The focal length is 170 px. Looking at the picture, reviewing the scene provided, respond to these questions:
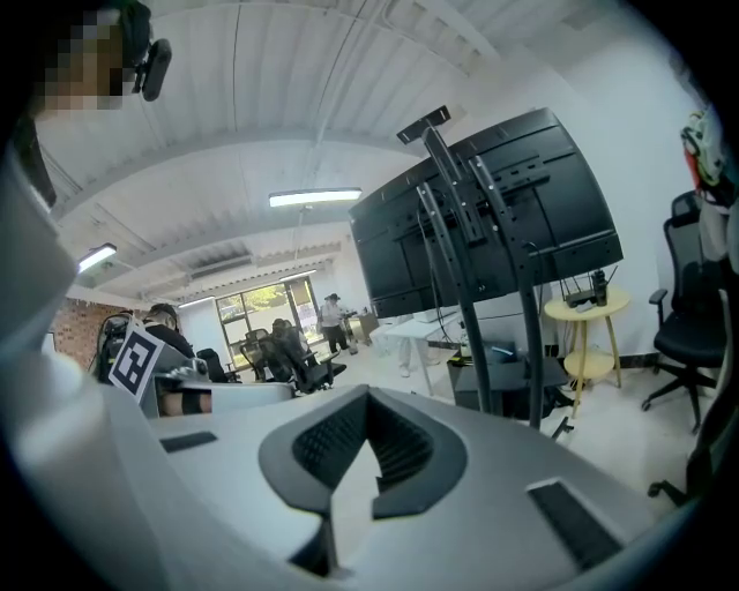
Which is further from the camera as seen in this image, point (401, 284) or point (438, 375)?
point (438, 375)

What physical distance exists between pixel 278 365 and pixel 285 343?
572 millimetres

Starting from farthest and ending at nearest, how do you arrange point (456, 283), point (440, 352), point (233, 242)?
point (233, 242), point (440, 352), point (456, 283)

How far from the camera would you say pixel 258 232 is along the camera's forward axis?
2.593 meters

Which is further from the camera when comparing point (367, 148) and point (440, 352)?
point (440, 352)

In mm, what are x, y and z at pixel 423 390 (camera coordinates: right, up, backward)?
(568, -1014, -1627)

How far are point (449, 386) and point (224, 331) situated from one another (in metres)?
5.287

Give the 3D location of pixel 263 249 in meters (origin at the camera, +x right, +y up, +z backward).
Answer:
(-2.463, 1.018, -3.703)

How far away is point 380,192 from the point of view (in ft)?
2.911

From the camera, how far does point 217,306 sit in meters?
3.951

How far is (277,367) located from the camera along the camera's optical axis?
6.708 feet

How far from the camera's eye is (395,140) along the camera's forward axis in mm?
1844

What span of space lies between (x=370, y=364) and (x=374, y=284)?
2.350m

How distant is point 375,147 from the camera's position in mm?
1712

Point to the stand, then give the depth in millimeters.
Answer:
(462, 219), 576 millimeters

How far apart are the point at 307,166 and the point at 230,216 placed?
4.736ft

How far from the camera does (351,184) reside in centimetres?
255.1

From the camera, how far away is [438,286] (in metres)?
0.728
